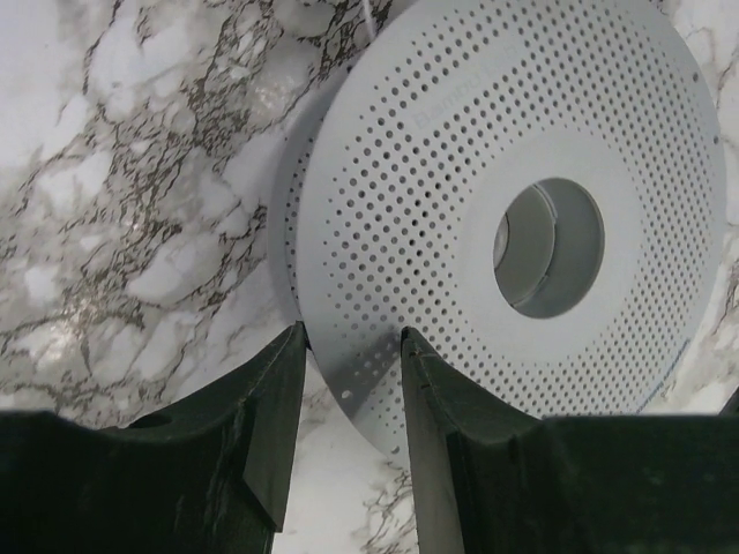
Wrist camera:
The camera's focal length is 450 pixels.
camera depth of the spool at <462, 150> (cm)	15.1
depth reading for pixel <537, 159> (cm)	16.2
pixel <224, 179> depth estimate (cm)	18.8
depth diff pixel <42, 331> - pixel <185, 418> (cm)	9.6
est. distance pixel <191, 360> to the spool at <462, 150> (cm)	14.1
pixel <191, 360> distance from lens (cm)	19.5
estimated 3D distance, pixel <216, 507> to pixel <537, 159> (cm)	14.9
estimated depth of pixel <216, 507> (cm)	6.5
